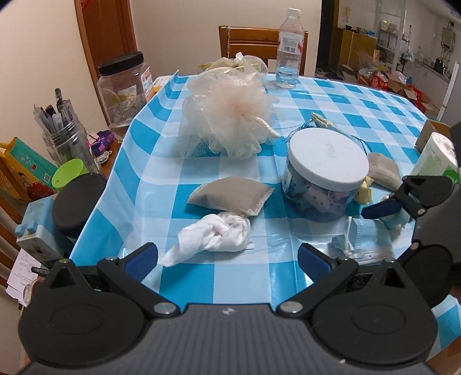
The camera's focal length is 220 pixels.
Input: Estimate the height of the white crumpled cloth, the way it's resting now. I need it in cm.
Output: It's 5.1 centimeters tall.
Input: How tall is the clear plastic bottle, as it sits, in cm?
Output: I'd say 19.8 centimeters.
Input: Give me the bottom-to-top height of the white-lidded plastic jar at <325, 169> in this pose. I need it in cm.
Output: It's 7.1 centimeters tall.
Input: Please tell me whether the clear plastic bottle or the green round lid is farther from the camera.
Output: My answer is the clear plastic bottle.
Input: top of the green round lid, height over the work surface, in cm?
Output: Its top is 7.6 centimeters up.
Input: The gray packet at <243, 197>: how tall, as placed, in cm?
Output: I'd say 3.0 centimeters.
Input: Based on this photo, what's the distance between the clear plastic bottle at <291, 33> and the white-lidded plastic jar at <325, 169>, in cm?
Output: Around 40.8 centimeters.
